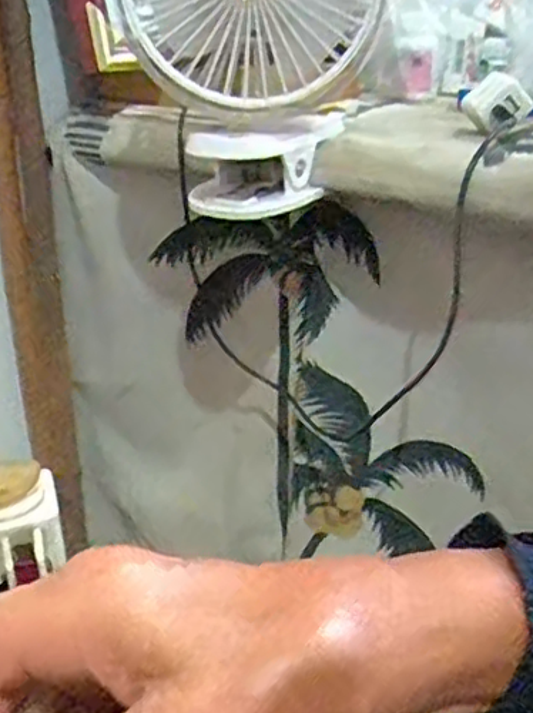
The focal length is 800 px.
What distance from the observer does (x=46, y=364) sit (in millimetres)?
709

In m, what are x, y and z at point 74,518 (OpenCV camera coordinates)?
(-0.184, 0.155, 0.787)

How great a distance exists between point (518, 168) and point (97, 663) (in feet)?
1.090

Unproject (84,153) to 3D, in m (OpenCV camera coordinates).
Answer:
(-0.141, -0.158, 0.628)

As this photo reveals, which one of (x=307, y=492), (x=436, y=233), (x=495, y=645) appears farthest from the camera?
(x=307, y=492)

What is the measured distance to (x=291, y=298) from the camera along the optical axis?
23.45 inches

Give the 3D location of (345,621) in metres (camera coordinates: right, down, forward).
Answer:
(0.023, 0.076, 0.232)

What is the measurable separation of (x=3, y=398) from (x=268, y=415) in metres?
0.222

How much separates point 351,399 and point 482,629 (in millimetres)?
337

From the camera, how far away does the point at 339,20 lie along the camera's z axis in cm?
46.1

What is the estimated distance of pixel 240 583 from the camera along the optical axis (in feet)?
0.792

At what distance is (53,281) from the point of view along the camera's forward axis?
0.687m

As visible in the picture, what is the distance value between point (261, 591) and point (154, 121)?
43.3cm

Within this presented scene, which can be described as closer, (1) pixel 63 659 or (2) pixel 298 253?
(1) pixel 63 659

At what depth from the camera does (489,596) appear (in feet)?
0.840

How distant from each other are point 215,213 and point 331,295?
12.1 centimetres

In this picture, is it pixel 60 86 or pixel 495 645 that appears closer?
pixel 495 645

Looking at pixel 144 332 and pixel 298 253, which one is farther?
pixel 144 332

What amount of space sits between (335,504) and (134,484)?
233 mm

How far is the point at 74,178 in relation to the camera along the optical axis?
2.103 feet

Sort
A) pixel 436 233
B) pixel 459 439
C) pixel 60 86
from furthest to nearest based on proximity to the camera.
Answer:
pixel 60 86, pixel 459 439, pixel 436 233

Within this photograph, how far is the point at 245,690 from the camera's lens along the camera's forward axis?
0.215 meters

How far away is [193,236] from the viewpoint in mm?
622
